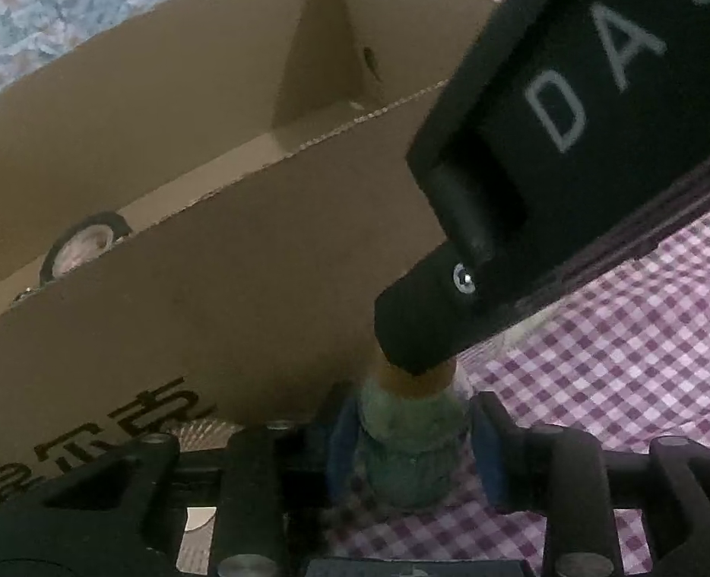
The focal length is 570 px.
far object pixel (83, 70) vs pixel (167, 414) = Pixel (83, 70)
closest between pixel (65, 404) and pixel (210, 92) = Pixel (65, 404)
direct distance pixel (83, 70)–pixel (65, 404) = 21 cm
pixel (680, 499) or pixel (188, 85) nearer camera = Pixel (680, 499)
